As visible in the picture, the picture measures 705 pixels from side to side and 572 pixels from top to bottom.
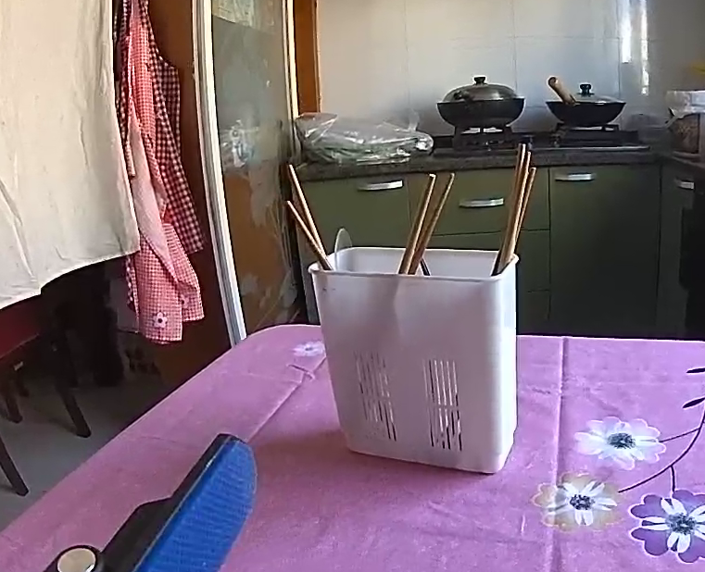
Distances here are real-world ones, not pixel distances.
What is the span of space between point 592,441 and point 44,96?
4.323ft

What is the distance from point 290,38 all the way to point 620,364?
6.091ft

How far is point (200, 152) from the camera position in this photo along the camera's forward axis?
4.502ft

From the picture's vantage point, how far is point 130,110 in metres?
1.30

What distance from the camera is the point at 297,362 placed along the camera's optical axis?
651 millimetres

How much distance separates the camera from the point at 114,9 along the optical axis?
129.4 centimetres

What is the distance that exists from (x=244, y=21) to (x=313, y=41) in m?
0.74

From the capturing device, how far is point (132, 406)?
210.4 cm

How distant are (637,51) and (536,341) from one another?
6.805ft

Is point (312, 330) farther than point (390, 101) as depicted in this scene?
No

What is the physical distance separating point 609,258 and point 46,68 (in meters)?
1.82

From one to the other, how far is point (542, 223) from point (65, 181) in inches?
58.18

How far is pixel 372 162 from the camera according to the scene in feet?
6.34

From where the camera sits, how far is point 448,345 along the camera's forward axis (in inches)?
14.95

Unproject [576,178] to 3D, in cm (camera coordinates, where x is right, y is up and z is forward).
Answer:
(73.8, 36.6, 177.8)

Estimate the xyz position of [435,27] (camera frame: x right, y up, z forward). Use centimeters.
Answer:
(31.0, 108.3, 220.1)

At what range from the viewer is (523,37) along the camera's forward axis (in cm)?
215.3

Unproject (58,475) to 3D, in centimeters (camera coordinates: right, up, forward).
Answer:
(-103.8, -62.5, 169.9)

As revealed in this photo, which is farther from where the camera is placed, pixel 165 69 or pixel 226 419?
pixel 165 69

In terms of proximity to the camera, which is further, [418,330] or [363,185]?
[363,185]

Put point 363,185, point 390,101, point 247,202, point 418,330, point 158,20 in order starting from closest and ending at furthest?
point 418,330, point 158,20, point 247,202, point 363,185, point 390,101

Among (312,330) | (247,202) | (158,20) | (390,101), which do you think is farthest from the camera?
(390,101)

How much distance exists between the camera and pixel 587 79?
2152 millimetres
